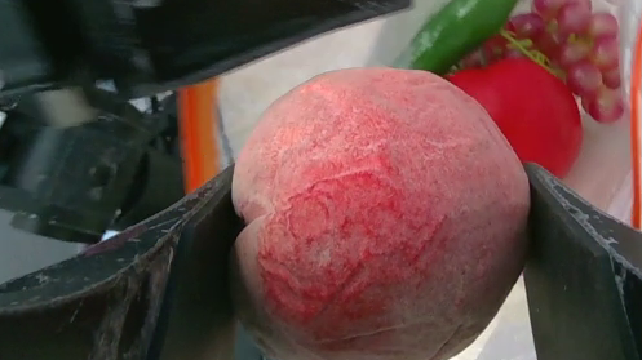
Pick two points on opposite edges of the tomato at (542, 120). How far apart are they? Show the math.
True size ~ 6.7 cm
Endpoints: (489, 63), (576, 157)
Apparent size = sqrt((576 - 489)**2 + (157 - 63)**2) = 128 px
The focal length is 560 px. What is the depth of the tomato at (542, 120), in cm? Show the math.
Distance from the camera = focal length * true size / apparent size = 560 * 6.7 / 128 = 29.3 cm
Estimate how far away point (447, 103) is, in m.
0.123
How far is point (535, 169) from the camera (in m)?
0.137
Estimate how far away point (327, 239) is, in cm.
10.1
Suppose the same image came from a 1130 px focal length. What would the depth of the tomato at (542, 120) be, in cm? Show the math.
Distance from the camera = focal length * true size / apparent size = 1130 * 6.7 / 128 = 59.1 cm
